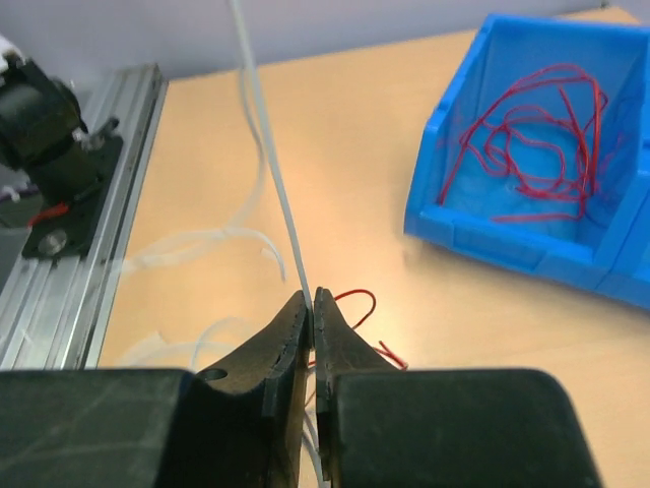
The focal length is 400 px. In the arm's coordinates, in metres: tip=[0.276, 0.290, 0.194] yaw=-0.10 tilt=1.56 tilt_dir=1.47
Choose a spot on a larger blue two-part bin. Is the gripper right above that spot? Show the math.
Larger blue two-part bin: pixel (576, 253)
Spot straight below the gripper: (338, 431)
Offset right in the image ≈ 0.177 m
Offset up in the image ≈ 0.097 m
Image right, in the arm's axes = (cos(yaw), sin(yaw)) = (cos(-0.10), sin(-0.10)) = (0.995, -0.100)
Image up, in the arm's axes = (-sin(yaw), cos(yaw)) = (0.100, 0.995)
Move = offset right · image right + offset up · image up = 0.177 · (0.995, -0.100) + 0.097 · (0.100, 0.995) = (0.186, 0.079) m
Target = tip + move = (0.276, 0.290) + (0.186, 0.079) = (0.462, 0.369) m
Distance to move = √(0.186² + 0.079²) = 0.202 m
Lined up (within 0.02 m)? 0.202 ≥ 0.02, so no
